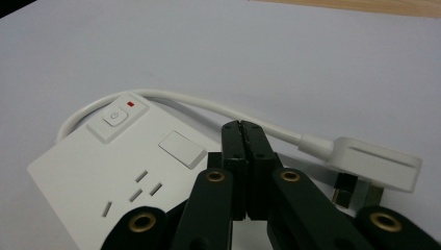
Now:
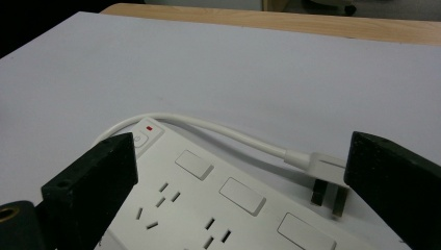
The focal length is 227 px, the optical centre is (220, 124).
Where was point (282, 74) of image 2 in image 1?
[293, 51]
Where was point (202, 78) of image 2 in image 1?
[199, 53]
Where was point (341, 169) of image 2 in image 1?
[379, 160]
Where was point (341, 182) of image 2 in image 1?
[378, 177]
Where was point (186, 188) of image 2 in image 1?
[170, 178]
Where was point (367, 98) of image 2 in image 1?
[398, 79]
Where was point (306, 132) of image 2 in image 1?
[323, 117]
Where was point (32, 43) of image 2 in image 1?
[14, 14]
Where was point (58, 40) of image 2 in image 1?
[43, 11]
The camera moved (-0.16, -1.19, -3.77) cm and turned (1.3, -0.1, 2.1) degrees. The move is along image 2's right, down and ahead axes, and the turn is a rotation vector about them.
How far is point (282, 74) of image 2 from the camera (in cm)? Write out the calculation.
In image 1: (293, 51)
Lens distortion: small
Without the rotation = (293, 51) rotated by (-1.3, 0.1, -2.1) degrees = (290, 54)
Disparity in y = 54 − 74 = -20 px
Pixels from centre = 54 − 124 = -70 px
Depth = (focal length × move down − pixels from centre × move ahead) ÷ disparity = (227 × (-1.19) − (-70) × (-3.77)) ÷ (-20) = (-270.13 − 263.9) ÷ (-20) = -534.03 ÷ (-20) = 26.7 cm
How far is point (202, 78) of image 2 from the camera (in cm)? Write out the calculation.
In image 1: (199, 53)
Lens distortion: small
Without the rotation = (199, 53) rotated by (-1.3, 0.1, -2.1) degrees = (197, 59)
Disparity in y = 59 − 78 = -19 px
Pixels from centre = 59 − 124 = -65 px
Depth = (focal length × move down − pixels from centre × move ahead) ÷ disparity = (227 × (-1.19) − (-65) × (-3.77)) ÷ (-19) = (-270.13 − 245.05) ÷ (-19) = -515.18 ÷ (-19) = 27.1 cm
